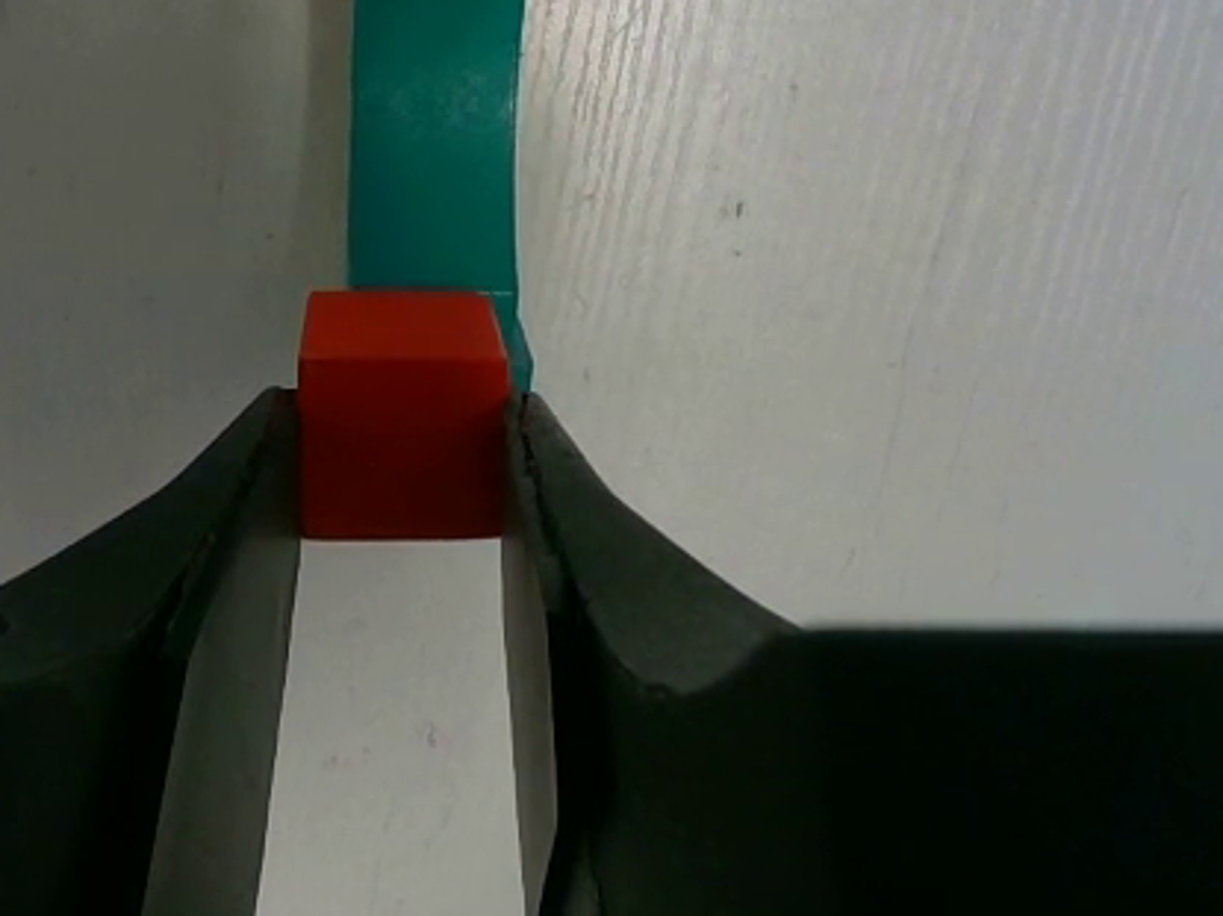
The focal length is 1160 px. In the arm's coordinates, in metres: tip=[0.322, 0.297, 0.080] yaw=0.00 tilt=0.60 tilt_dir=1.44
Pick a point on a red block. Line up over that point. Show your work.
Red block: at (405, 378)
Where the gripper would land: (405, 419)
Error right in the picture ≈ 0.000 m
Error up in the picture ≈ 0.009 m
Picture right, in the arm's axes = (cos(yaw), sin(yaw)) = (cos(0.00), sin(0.00)) = (1.000, 0.000)
Picture up, in the arm's axes = (-sin(yaw), cos(yaw)) = (0.000, 1.000)
Move = error right * picture right + error up * picture up = 0.000 * (1.000, 0.000) + 0.009 * (0.000, 1.000) = (0.000, 0.009) m
Goal = tip + move = (0.322, 0.297) + (0.000, 0.009) = (0.322, 0.306) m
Distance to move = sqrt(0.000^2 + 0.009^2) = 0.009 m
Already lined up (within 0.02 m)? 0.009 < 0.02, so yes
